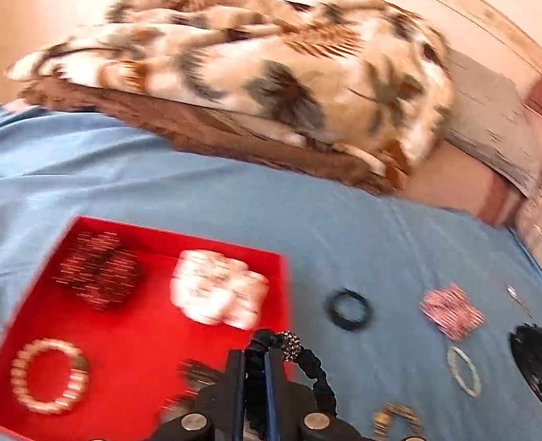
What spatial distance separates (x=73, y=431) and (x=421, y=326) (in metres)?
0.391

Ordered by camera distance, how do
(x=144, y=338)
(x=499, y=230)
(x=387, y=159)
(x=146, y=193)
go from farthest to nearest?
1. (x=499, y=230)
2. (x=387, y=159)
3. (x=146, y=193)
4. (x=144, y=338)

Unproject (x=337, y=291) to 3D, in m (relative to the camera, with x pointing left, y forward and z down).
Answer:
(-0.079, 0.362, 0.081)

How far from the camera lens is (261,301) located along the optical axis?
0.317 metres

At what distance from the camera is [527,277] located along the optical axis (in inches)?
21.47

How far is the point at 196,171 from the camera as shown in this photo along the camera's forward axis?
491 mm

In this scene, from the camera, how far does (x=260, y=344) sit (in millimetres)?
121

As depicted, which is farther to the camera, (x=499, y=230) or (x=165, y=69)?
(x=499, y=230)

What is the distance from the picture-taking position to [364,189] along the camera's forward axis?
61.5cm

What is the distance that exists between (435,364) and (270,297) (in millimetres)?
214

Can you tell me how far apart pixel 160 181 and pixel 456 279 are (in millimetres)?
489

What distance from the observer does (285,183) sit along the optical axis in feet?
1.783

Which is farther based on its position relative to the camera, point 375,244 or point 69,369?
point 375,244

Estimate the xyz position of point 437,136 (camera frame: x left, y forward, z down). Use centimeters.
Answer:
(-31.5, 53.8, -17.2)

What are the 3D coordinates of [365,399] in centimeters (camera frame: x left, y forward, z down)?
(-9.3, 25.8, 16.6)

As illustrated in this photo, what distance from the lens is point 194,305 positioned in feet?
0.858

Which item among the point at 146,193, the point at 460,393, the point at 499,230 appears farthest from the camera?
the point at 499,230

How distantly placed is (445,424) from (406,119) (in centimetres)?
51.5

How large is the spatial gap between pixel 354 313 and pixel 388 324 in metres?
0.048

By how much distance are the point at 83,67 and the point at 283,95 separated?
39.2 centimetres

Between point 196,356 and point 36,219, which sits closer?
point 196,356

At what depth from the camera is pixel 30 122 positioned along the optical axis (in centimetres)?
45.8

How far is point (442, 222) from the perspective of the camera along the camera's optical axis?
23.84 inches
